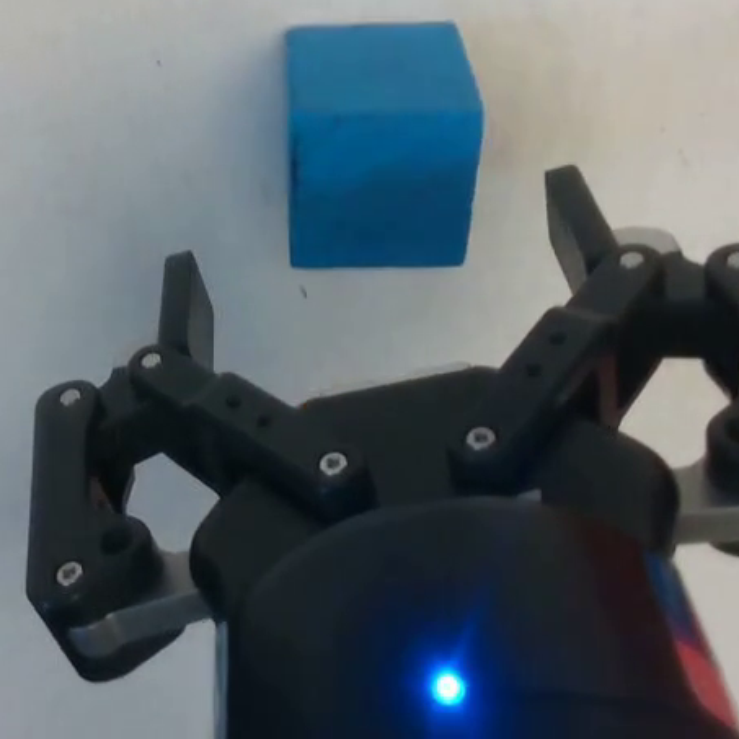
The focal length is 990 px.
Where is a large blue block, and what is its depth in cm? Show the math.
Position in the image: (385, 103)
Edge pixels: (291, 147), (481, 143)
Apparent size = sqrt((481 - 291)^2 + (147 - 143)^2) = 190 px
Physical size: about 4.5 cm
Depth = focal length * physical size / apparent size = 990 * 4.5 / 190 = 23.4 cm
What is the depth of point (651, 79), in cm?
29.1
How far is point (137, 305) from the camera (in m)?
0.357
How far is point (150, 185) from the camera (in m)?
0.323
